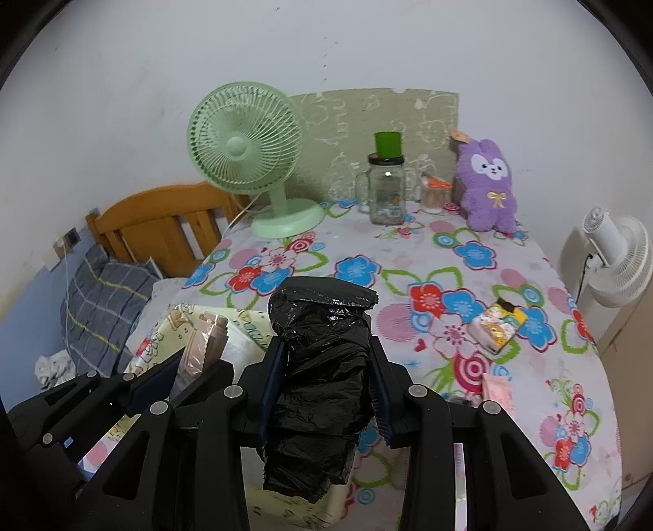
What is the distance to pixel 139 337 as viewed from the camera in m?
0.446

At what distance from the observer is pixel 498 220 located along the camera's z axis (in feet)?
1.373

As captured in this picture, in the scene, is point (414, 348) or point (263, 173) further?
point (263, 173)

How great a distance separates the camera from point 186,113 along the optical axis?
20.22 inches

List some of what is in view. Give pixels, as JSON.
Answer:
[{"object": "glass jar", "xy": [387, 192]}]

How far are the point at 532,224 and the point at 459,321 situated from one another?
0.536m

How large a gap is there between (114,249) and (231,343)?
1189mm

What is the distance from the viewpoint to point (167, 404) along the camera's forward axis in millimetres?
66

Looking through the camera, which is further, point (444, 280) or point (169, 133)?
point (169, 133)

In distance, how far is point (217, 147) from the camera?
356 millimetres

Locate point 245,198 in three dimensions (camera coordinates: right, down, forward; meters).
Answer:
(-0.223, -0.231, 0.663)

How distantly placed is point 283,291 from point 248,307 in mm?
263

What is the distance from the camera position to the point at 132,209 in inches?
28.53

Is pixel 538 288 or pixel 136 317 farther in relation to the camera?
pixel 136 317

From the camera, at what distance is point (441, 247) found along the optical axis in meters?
0.419

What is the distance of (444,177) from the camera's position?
0.532 m

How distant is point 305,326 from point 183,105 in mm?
749

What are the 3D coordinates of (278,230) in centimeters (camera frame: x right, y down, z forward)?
(-9.5, -10.4, 51.4)
